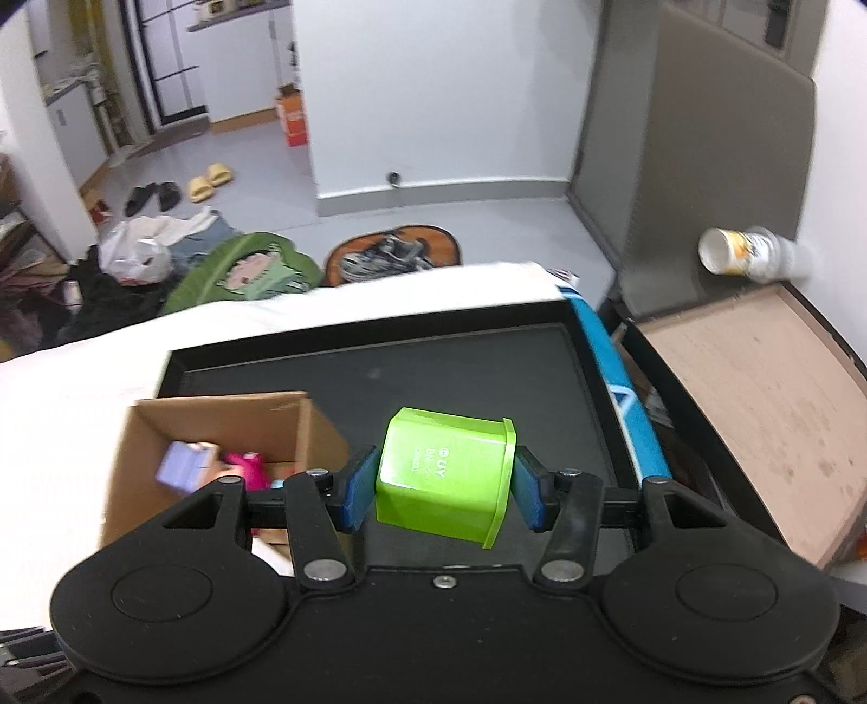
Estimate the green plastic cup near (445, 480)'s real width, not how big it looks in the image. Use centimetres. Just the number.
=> 4.4
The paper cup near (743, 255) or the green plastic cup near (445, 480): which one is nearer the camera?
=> green plastic cup
